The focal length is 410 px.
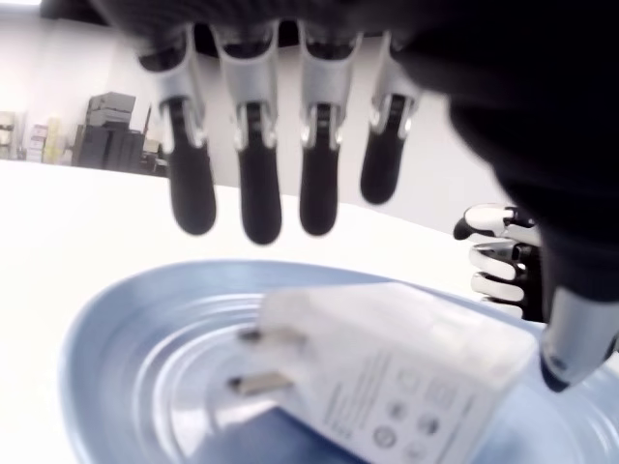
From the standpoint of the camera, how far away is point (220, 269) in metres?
0.14

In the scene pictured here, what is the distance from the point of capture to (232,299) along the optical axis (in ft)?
0.45

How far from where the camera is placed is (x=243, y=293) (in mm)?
141

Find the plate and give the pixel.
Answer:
[127,349]

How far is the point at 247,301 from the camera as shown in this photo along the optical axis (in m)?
0.14

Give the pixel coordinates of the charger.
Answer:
[406,378]

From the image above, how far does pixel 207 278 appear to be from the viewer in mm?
133
